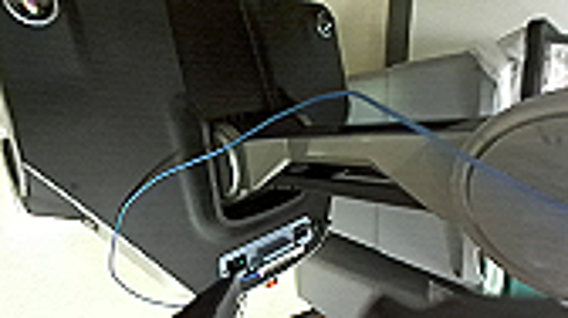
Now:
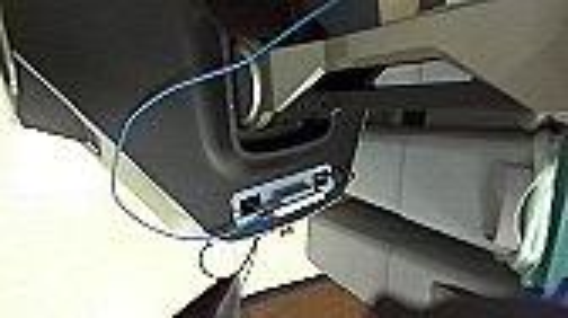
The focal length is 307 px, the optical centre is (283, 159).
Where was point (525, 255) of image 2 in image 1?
[488, 289]
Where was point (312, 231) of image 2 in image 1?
[301, 269]
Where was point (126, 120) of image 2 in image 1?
[122, 206]
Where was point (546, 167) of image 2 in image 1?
hidden
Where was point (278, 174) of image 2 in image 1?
[262, 232]
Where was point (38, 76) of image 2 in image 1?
[45, 180]
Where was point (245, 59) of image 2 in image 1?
[222, 147]
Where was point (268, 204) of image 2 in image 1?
[253, 262]
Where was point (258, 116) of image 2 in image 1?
[238, 190]
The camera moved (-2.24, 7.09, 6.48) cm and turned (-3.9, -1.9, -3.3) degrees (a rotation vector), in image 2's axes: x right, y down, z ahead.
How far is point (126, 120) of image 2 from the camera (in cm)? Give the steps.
Match in image 1: (122, 206)
Lens distortion: small
Without the rotation = (122, 206) rotated by (3.9, 1.9, 3.3) degrees = (134, 175)
Shift in y = 175 - 120 = 55 px
Pixels from centre = 175 - 159 = 16 px
Depth = (focal length * move down - pixels from centre * move ahead) / shift = (307 * 7.09 - 16 * 6.48) / 55 = (2176.63 - 103.68) / 55 = 2072.95 / 55 = 37.7 cm
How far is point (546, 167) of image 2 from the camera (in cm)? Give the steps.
Match in image 1: hidden, so can't triangulate
Depth by eye ~ 54.2 cm
